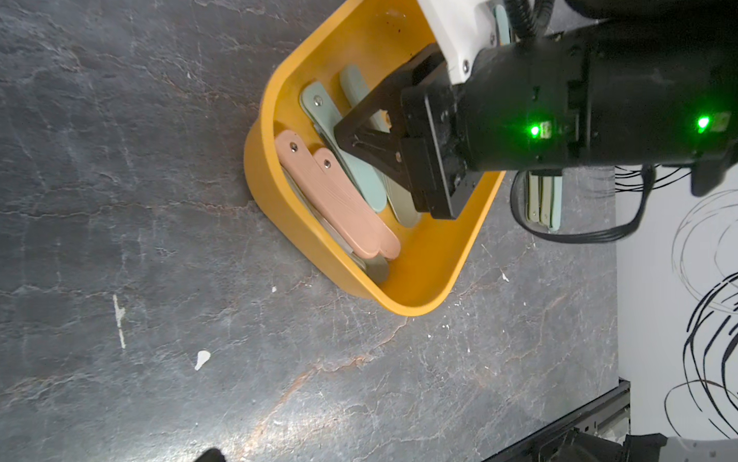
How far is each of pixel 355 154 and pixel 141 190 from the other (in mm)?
119

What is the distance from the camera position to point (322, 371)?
0.245 metres

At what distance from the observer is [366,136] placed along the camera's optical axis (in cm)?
21.4

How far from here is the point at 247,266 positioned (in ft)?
0.729

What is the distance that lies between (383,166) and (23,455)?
217mm

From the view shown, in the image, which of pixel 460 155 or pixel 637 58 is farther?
pixel 460 155

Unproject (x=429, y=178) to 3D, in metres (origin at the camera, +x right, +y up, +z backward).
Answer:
(0.030, 0.024, -0.174)

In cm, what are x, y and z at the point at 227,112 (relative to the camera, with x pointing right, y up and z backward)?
(-8.6, 6.7, -22.6)

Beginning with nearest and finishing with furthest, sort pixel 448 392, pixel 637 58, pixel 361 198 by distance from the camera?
1. pixel 637 58
2. pixel 361 198
3. pixel 448 392

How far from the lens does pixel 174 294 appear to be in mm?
197

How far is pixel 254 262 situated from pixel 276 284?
0.064 ft

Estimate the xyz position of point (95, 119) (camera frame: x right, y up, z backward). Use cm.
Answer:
(-13.5, 5.1, -18.7)

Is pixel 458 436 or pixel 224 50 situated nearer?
pixel 224 50

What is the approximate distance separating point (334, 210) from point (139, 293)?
0.385ft

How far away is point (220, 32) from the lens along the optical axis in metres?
0.230

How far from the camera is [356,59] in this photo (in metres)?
0.275

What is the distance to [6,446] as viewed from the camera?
152mm

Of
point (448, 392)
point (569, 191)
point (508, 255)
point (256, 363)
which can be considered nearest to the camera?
point (256, 363)

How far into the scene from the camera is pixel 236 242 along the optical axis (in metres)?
0.220

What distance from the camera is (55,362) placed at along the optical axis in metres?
0.164

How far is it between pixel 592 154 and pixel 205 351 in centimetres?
21.8

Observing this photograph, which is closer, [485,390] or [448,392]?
[448,392]

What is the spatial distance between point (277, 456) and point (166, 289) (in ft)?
0.399
